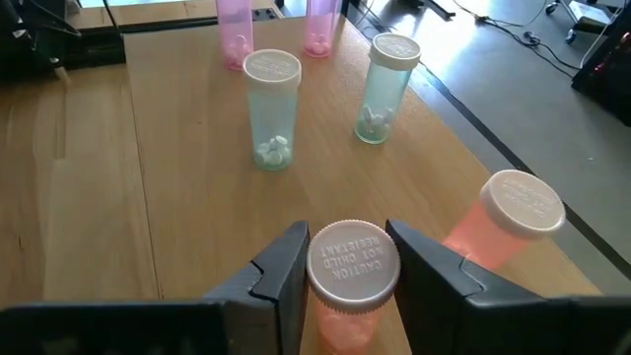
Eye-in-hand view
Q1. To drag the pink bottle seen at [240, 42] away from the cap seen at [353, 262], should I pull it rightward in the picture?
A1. No.

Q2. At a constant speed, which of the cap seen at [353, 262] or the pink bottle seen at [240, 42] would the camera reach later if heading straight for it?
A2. The pink bottle.

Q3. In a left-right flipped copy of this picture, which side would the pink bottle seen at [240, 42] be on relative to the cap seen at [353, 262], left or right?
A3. Right.

